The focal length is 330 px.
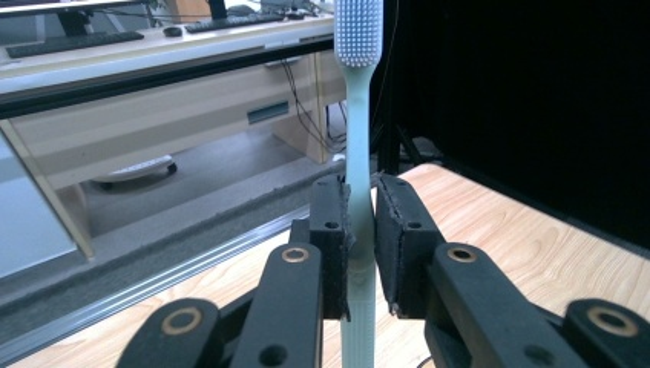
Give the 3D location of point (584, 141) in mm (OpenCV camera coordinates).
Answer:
(811, -133, 1031)

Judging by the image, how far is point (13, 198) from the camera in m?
1.210

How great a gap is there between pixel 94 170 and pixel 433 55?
1.487m

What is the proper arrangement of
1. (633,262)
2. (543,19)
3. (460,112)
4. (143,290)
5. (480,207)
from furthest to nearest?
(460,112) → (143,290) → (543,19) → (480,207) → (633,262)

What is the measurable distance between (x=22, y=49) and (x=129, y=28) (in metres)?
0.446

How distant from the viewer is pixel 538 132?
114.5 cm

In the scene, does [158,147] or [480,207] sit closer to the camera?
[480,207]

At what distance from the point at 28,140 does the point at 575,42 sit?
1.814 m

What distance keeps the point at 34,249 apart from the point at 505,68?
1933 mm

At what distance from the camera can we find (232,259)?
460 mm

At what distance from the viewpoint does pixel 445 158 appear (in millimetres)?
1571

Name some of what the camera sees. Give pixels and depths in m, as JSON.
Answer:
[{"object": "toothbrush", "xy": [357, 154], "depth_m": 0.097}]

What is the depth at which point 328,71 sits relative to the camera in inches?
67.83

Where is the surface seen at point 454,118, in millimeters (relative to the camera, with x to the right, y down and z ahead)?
(562, -284, 1444)

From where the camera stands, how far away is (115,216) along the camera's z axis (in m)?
1.696

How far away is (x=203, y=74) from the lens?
3.455 feet

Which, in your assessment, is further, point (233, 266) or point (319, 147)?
point (319, 147)

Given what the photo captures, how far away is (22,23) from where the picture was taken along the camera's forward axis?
4.730 ft
